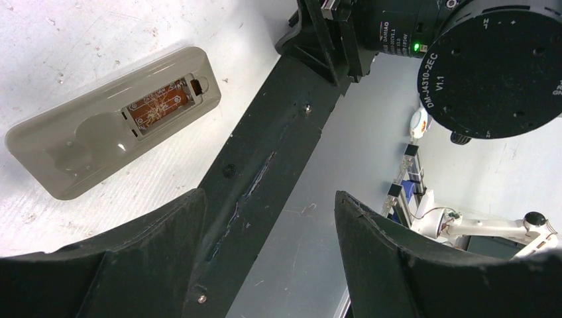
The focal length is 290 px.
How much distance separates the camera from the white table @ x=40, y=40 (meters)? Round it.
Close to 0.15 m.
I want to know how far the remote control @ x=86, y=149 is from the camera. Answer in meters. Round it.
Estimated at 0.17 m.
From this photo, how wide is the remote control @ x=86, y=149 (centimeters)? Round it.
It measures about 5 cm.
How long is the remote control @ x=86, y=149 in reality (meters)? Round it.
My estimate is 0.13 m.
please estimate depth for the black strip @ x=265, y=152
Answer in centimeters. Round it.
That's 32 cm.
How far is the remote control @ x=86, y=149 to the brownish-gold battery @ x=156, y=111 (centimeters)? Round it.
The distance is about 5 cm.
